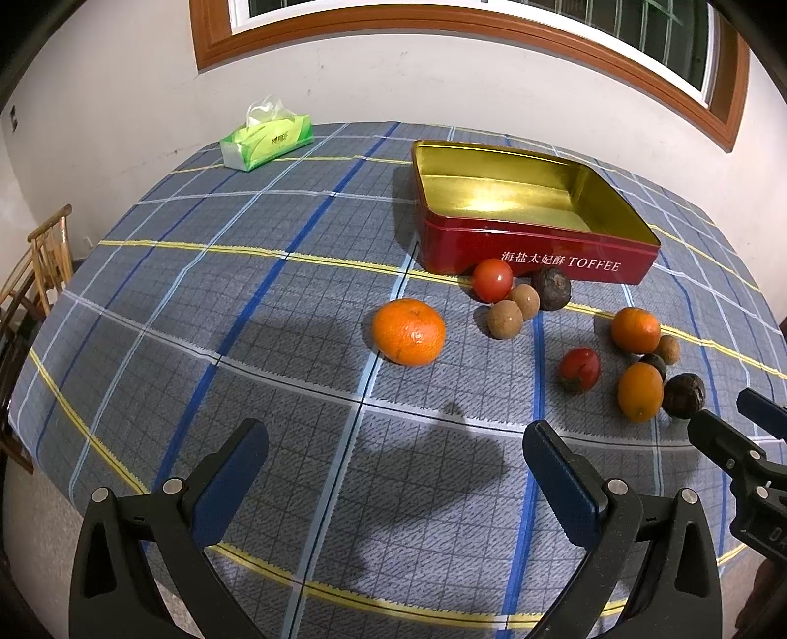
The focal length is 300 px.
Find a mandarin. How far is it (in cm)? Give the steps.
Location: (408, 332)
Opposite edges: (371, 325), (445, 339)
Apparent span = sqrt((445 - 371)**2 + (339 - 325)**2) = 75 px
Real span ~ 4.1 cm
Distance from the camera = focal length * real span / apparent span = 300 * 4.1 / 75 = 16.4 cm
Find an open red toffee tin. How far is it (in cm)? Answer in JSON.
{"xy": [536, 248], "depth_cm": 20.4}
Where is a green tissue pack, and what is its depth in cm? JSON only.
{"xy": [266, 139], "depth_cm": 35.5}
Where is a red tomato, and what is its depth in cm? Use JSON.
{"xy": [493, 279], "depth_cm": 19.5}
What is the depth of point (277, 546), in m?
0.12
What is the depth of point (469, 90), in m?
0.51
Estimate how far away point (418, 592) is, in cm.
10.7
